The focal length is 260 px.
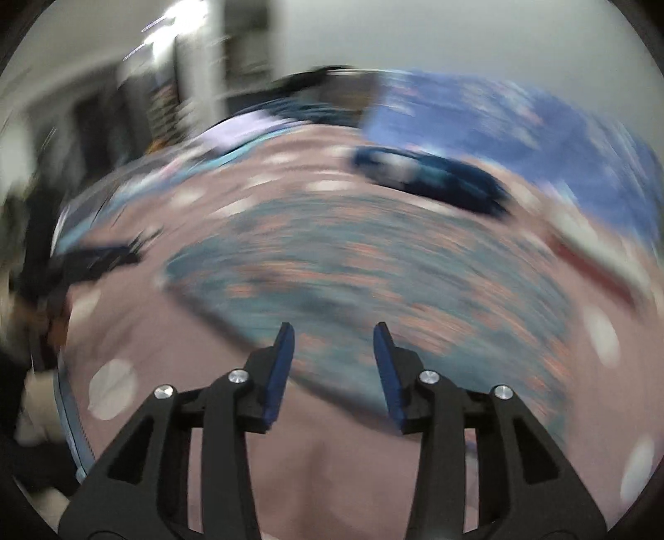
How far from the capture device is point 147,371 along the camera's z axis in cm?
18.0

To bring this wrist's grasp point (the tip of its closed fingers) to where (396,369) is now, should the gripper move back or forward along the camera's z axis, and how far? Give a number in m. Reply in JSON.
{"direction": "back", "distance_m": 0.044}

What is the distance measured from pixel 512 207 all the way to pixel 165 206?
809 mm

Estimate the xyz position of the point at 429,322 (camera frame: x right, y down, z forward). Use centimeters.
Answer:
(8.8, 5.4, 21.4)

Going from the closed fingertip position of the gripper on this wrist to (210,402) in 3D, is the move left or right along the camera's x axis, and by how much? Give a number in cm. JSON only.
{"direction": "left", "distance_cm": 3.6}

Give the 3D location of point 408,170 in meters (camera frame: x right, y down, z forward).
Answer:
(0.157, -0.188, 0.487)

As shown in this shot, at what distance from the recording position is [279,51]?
57.98 inches

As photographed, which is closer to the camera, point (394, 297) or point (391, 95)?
point (394, 297)

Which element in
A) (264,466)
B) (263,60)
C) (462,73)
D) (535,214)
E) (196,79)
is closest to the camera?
(264,466)

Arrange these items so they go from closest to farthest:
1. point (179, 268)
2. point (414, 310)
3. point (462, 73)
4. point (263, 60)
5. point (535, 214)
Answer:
point (414, 310), point (179, 268), point (535, 214), point (462, 73), point (263, 60)

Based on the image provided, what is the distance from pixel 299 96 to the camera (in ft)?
4.298

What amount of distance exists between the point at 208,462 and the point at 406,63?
1.523m

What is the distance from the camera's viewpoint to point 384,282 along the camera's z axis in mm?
258

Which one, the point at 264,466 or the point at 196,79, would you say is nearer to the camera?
the point at 264,466

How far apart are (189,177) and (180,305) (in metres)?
0.511

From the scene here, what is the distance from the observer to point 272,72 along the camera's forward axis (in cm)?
292.5

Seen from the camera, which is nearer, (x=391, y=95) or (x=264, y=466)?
(x=264, y=466)

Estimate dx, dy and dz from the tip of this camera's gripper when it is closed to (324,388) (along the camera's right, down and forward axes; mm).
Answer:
(-7, 56, 41)

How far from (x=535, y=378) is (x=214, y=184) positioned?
711 millimetres

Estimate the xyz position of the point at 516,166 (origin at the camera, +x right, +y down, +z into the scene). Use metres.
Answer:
(0.721, -0.374, 0.754)

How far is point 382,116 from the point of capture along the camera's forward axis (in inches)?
40.17

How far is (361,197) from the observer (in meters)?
0.409

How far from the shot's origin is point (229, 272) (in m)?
0.265

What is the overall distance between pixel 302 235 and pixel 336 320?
0.478ft

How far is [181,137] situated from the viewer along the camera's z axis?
10.666 feet

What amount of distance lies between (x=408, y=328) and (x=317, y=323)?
0.080 meters

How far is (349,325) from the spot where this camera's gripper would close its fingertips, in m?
0.090
